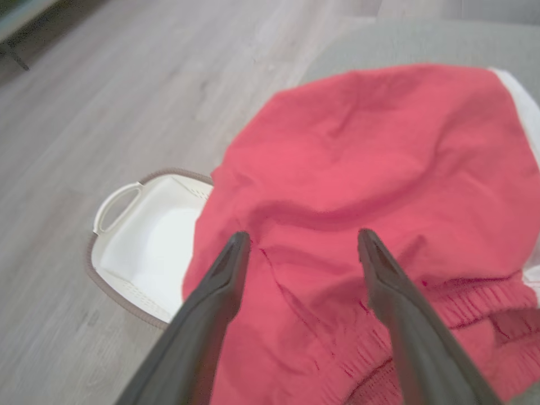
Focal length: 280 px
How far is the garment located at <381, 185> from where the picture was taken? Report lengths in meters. 0.150 meters
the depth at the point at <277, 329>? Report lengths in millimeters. 136 millimeters
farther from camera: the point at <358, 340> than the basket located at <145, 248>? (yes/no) no
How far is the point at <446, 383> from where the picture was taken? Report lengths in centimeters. 4.9 centimeters
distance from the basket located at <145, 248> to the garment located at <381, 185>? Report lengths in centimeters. 50.3 centimeters
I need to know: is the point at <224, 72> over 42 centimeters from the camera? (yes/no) yes
